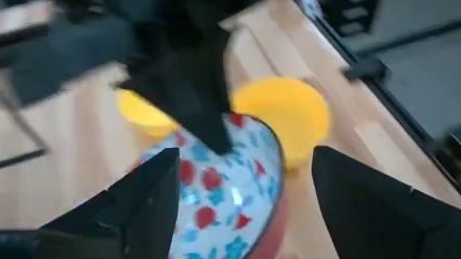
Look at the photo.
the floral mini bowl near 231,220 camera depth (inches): 8.1
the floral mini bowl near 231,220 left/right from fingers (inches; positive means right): -0.1
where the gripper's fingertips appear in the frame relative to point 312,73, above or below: below
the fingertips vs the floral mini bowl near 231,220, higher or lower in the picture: higher
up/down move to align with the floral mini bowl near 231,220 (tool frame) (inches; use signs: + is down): 3.2
